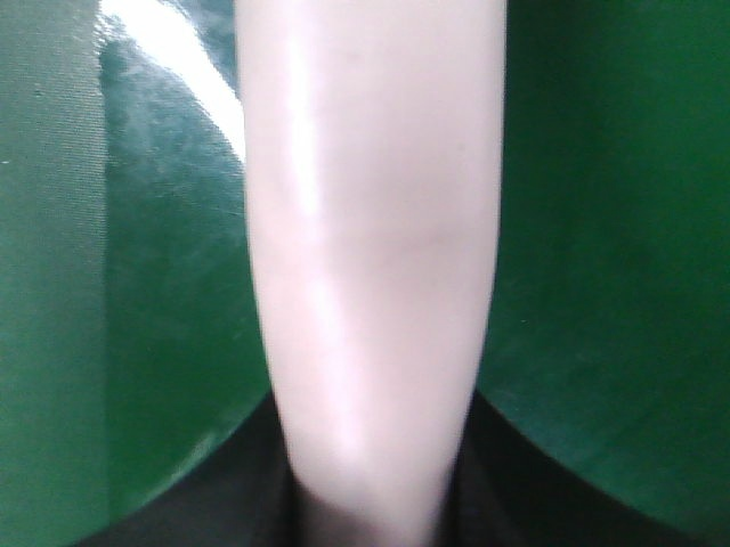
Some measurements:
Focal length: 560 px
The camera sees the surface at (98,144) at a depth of 22 cm.
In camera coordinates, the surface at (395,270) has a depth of 8 cm.
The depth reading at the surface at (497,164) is 9 cm.
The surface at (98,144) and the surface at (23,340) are 9 cm apart.
